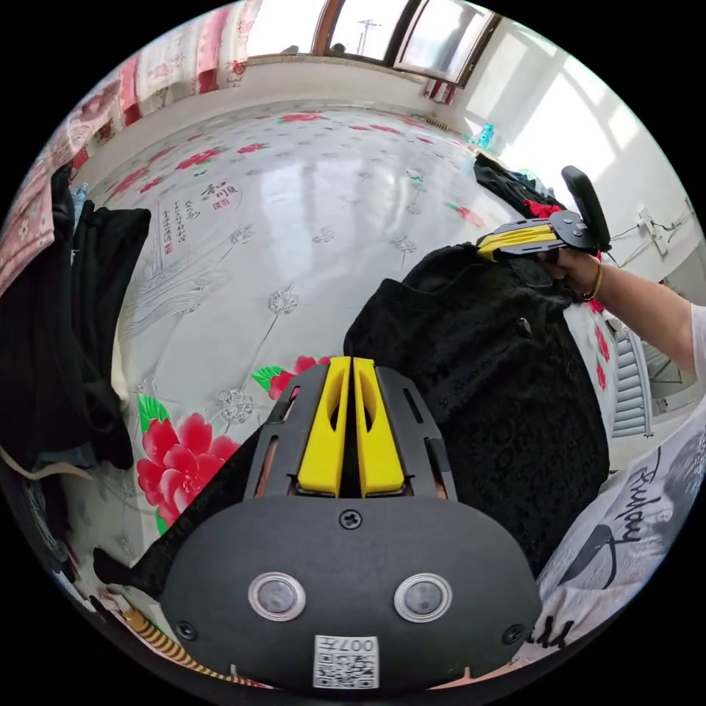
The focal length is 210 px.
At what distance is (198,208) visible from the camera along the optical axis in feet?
0.946

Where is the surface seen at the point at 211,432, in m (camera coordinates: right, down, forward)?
(-0.158, 0.081, 0.187)

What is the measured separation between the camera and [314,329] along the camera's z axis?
0.242 m

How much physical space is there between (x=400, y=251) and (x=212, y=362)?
1.046 ft

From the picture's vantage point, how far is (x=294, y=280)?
26.0 centimetres

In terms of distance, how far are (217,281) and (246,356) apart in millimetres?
130

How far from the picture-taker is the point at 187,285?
9.20 inches

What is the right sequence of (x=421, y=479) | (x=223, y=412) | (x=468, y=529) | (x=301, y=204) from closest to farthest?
(x=468, y=529) < (x=421, y=479) < (x=223, y=412) < (x=301, y=204)

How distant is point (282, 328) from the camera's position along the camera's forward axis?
0.237 m

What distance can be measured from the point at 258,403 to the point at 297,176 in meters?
0.484

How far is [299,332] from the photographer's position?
23.8 cm

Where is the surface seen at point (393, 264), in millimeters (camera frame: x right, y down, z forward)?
(60, -145, 295)

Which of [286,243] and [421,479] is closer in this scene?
[421,479]

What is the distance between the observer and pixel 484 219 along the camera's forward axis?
42.0cm

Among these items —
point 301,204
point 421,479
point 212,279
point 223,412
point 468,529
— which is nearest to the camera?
point 468,529

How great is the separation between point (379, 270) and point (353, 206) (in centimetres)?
17.1

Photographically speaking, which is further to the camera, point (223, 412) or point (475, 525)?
point (223, 412)

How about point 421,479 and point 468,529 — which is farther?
point 421,479

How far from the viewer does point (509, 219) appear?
0.478 m

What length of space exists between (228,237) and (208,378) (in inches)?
9.27

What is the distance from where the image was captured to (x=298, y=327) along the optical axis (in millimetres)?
240

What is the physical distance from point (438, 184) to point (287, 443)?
2.321 feet

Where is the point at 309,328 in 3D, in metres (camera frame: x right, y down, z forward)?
(-0.053, -0.037, 0.242)
